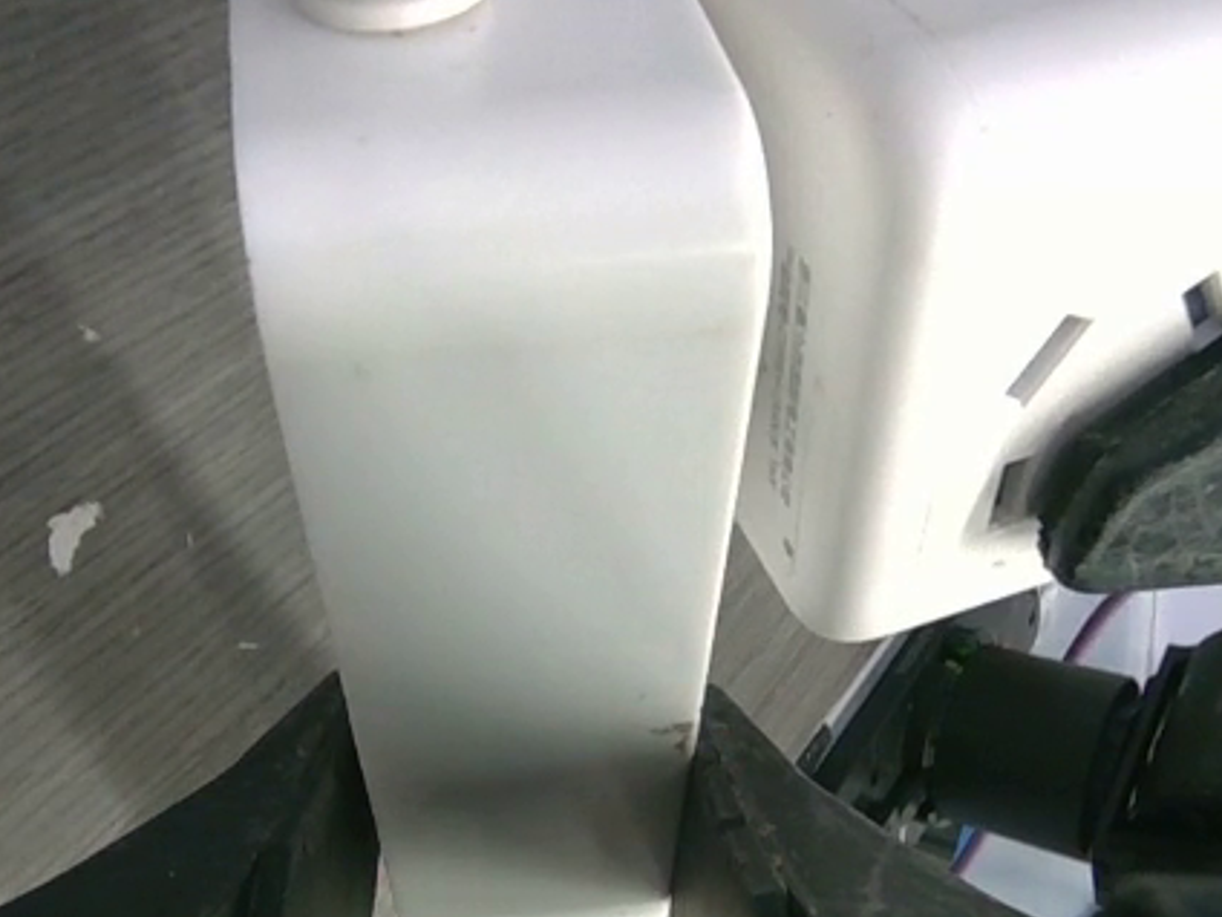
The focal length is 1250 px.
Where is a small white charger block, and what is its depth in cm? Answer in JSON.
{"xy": [500, 171], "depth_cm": 6.8}
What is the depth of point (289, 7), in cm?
7.6
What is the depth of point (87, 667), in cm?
17.5
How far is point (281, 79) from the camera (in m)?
0.072
